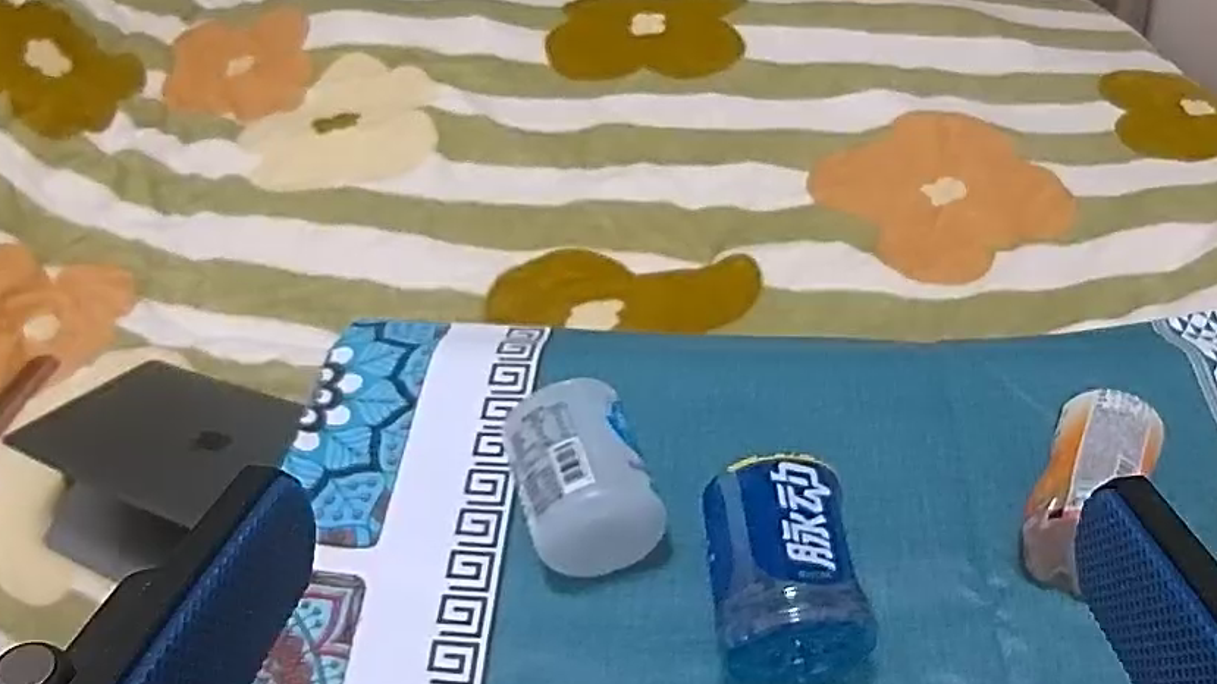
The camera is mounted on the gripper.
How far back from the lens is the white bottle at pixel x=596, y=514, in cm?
Roughly 36.4 cm
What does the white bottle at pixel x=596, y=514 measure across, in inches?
Roughly 2.1 in
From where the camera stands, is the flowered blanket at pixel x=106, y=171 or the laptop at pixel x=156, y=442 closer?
The laptop
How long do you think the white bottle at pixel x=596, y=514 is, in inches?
Roughly 3.5 in
